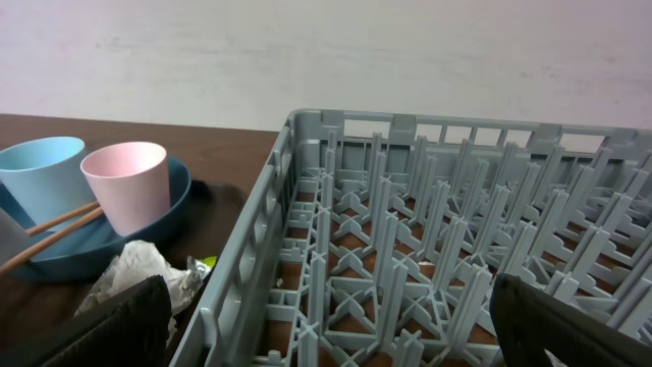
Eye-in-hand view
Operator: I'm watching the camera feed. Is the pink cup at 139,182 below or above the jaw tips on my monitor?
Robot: above
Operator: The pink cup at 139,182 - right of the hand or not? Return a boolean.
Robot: false
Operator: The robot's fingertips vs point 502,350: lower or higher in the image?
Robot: higher
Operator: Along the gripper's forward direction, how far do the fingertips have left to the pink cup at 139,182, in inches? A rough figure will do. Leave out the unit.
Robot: 8
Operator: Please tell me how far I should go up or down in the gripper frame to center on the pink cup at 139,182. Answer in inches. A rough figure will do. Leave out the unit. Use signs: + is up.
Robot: -2
